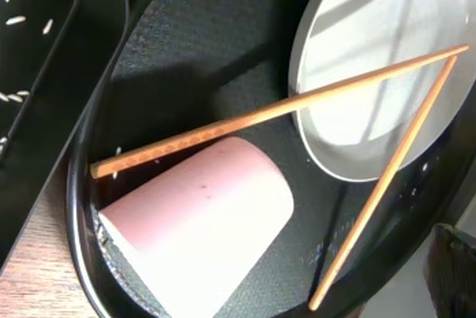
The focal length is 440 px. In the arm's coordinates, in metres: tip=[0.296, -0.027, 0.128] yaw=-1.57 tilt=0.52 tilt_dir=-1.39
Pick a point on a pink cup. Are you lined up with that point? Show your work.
Pink cup: at (192, 227)
Going straight down, the gripper lands at: (88, 97)
Offset right in the picture: about 0.037 m
Offset up in the picture: about -0.064 m
Picture right, in the arm's axes = (cos(yaw), sin(yaw)) = (cos(-1.57), sin(-1.57)) = (0.001, -1.000)
Picture up, in the arm's axes = (-sin(yaw), cos(yaw)) = (1.000, 0.001)
Move = offset right * picture right + offset up * picture up = 0.037 * (0.001, -1.000) + (-0.064) * (1.000, 0.001) = (-0.064, -0.037) m
Target = tip + move = (0.296, -0.027) + (-0.064, -0.037) = (0.232, -0.064) m
Length of the move = sqrt((-0.064)^2 + (-0.037)^2) = 0.074 m
Lined up (within 0.02 m)? 0.074 >= 0.02, so no
